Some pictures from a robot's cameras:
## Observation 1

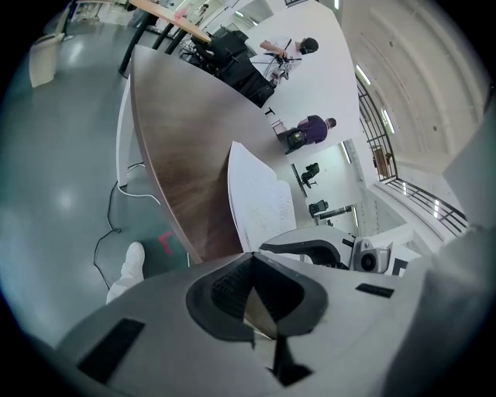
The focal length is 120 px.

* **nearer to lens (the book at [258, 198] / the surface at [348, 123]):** The book at [258, 198]
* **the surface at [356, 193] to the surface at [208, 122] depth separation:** 3967 millimetres
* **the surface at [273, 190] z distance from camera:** 327 millimetres
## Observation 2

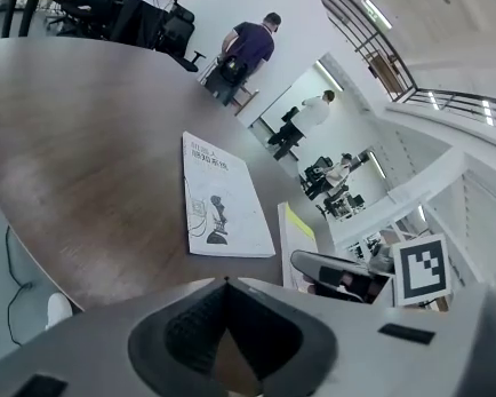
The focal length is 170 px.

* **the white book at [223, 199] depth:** 326 millimetres
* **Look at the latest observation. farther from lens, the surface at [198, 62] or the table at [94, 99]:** The surface at [198, 62]
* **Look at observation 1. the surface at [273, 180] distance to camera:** 350 millimetres
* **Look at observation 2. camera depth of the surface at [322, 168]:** 4888 millimetres
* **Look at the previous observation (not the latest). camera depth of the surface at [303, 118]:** 2092 millimetres
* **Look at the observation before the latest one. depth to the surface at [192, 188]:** 145 millimetres
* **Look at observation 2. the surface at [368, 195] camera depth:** 5906 millimetres
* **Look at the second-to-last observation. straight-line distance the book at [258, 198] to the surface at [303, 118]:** 2727 millimetres
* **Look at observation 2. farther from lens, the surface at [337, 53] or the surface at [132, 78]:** The surface at [337, 53]
